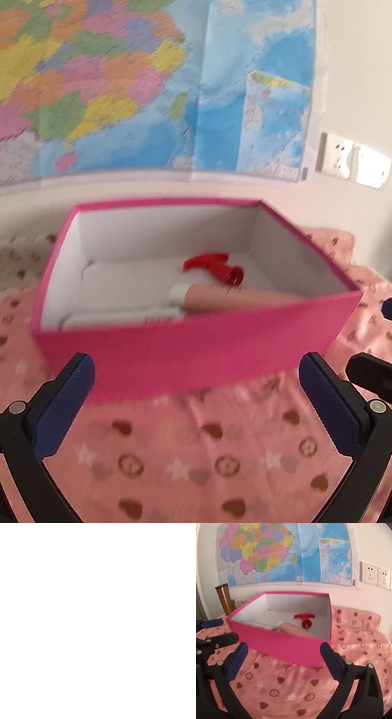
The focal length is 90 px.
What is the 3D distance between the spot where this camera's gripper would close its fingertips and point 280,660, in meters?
0.128

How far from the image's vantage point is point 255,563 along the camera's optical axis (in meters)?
0.378

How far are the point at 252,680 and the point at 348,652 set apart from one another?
27.0cm

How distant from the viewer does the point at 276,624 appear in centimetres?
36.0

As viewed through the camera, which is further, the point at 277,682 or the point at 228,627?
the point at 228,627

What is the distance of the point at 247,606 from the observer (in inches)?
12.54

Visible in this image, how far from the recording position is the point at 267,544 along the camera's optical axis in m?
0.307

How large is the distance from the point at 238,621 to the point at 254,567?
30.4cm

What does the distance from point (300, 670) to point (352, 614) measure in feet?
0.975

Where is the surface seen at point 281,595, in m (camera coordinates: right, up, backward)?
(-0.055, 0.109, -0.389)

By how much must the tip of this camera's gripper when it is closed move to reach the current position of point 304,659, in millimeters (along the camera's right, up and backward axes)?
(38, -55, -67)

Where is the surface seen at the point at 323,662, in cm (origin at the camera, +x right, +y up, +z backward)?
(8.0, -10.7, -21.7)

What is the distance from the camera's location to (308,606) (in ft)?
1.238

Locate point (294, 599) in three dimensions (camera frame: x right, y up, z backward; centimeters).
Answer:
(0.3, 9.1, -38.0)

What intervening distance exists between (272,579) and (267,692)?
436 mm

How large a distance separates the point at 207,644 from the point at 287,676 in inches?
7.09

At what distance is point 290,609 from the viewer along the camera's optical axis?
41.5 centimetres

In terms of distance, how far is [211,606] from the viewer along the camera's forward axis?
0.824m

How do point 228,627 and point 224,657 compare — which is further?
point 228,627

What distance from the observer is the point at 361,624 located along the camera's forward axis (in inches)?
12.92

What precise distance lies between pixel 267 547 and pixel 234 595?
42.1cm

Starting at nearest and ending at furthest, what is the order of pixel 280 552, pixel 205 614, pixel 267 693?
pixel 267 693 → pixel 280 552 → pixel 205 614

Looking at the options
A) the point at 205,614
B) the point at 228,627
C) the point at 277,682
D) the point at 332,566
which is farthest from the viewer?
the point at 205,614

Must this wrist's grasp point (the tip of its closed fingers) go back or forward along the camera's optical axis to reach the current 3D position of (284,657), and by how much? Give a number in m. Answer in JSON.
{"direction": "forward", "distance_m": 0.090}

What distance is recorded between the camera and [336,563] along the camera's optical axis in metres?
0.278

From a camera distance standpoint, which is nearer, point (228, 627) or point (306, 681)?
point (306, 681)

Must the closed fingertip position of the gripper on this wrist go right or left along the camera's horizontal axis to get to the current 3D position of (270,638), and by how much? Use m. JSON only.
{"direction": "left", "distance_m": 0.037}
